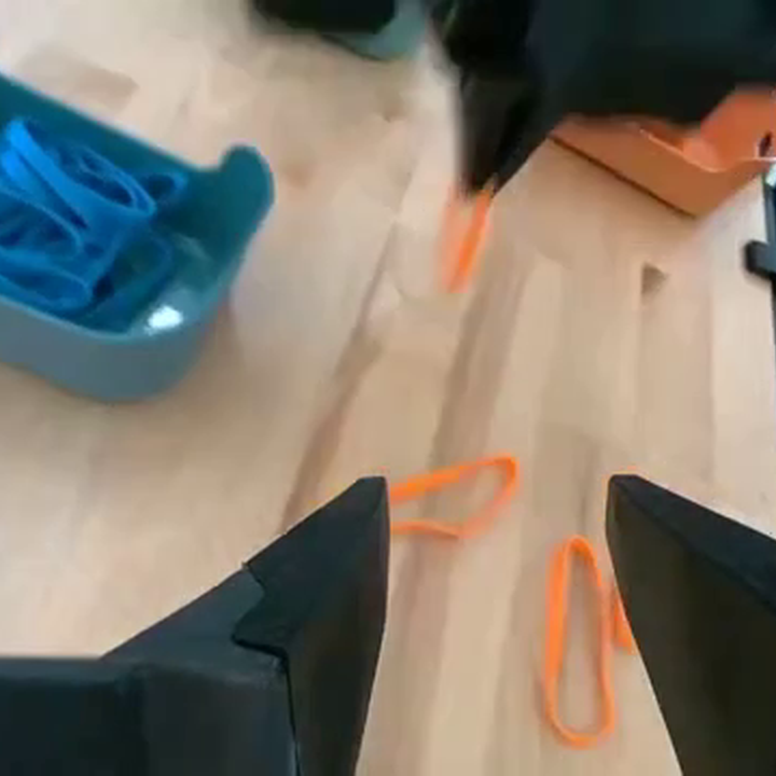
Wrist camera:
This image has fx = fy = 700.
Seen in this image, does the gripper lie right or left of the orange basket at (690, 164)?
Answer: Left
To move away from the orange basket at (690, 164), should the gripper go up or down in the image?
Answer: Down
